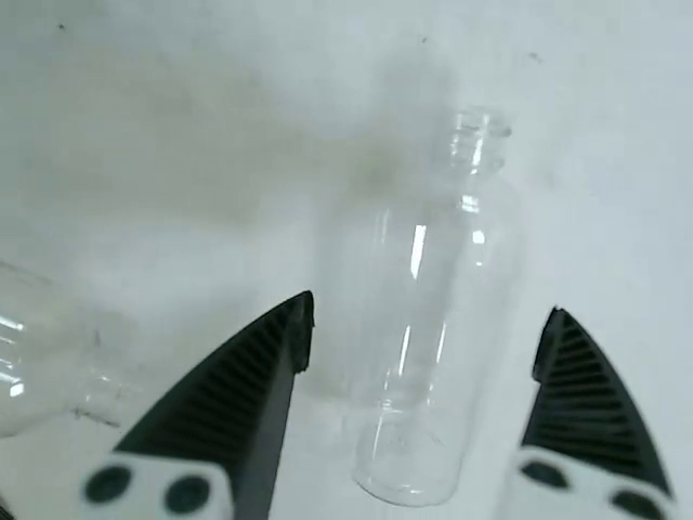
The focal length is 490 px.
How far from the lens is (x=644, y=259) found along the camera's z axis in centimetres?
16.7

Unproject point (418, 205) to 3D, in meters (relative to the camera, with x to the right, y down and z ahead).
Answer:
(0.019, -0.017, 0.154)

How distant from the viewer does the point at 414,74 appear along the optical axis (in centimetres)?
14.0

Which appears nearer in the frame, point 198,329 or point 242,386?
point 242,386

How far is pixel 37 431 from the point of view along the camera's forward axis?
169 millimetres

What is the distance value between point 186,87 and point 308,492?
15.1 centimetres

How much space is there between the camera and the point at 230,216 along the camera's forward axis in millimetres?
150

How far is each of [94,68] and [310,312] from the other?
88 millimetres

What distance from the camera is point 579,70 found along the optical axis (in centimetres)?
14.4

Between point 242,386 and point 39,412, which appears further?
point 39,412

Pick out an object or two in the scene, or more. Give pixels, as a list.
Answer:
- uncapped clear bottle (455,217)

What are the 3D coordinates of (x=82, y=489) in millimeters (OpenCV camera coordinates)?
(-41, 34, 72)

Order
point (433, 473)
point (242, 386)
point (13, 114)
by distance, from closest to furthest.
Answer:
point (242, 386)
point (13, 114)
point (433, 473)

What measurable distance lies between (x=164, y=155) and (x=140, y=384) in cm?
7.8

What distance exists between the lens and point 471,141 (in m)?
0.148

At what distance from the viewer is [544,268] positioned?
16.5 centimetres

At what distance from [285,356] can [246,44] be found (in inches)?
3.34

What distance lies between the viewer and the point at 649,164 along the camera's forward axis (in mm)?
156
